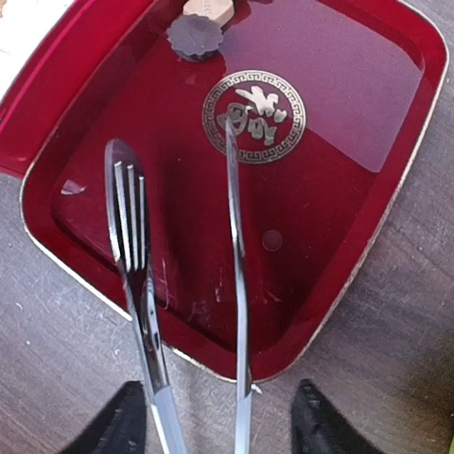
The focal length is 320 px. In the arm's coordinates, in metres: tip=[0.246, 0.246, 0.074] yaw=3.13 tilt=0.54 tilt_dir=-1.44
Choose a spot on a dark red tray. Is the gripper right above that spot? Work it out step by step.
Dark red tray: at (360, 65)
Going straight down, the gripper lands at: (228, 350)
Error right in the picture ≈ 0.084 m
Error up in the picture ≈ 0.155 m
Picture right, in the arm's axes = (cos(yaw), sin(yaw)) = (cos(3.13), sin(3.13)) = (-1.000, 0.012)
Picture up, in the arm's axes = (-sin(yaw), cos(yaw)) = (-0.012, -1.000)
Move = error right · picture right + error up · picture up = 0.084 · (-1.000, 0.012) + 0.155 · (-0.012, -1.000) = (-0.086, -0.154) m
New position = tip + move = (0.246, 0.246) + (-0.086, -0.154) = (0.160, 0.092) m
Length of the move = √((-0.086)² + (-0.154)²) = 0.176 m
Lined up (within 0.02 m)? 0.176 ≥ 0.02, so no
